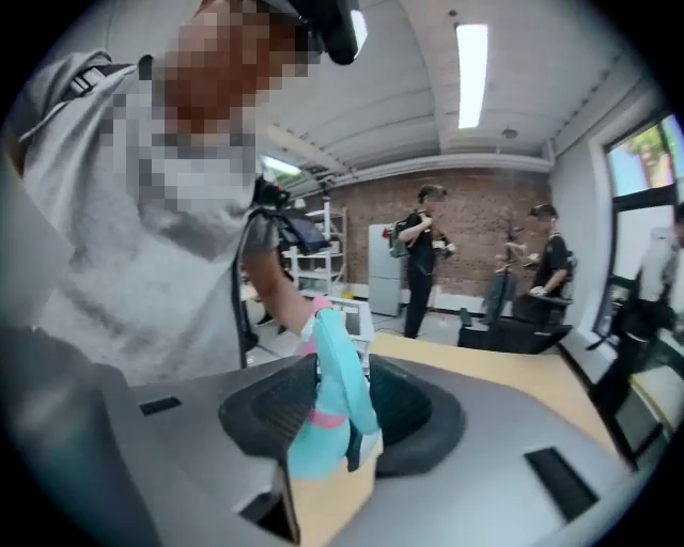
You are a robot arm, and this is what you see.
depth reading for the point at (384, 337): 2.5ft.
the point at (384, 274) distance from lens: 7.6ft.
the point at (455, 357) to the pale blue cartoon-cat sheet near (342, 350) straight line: No pale blue cartoon-cat sheet in view.
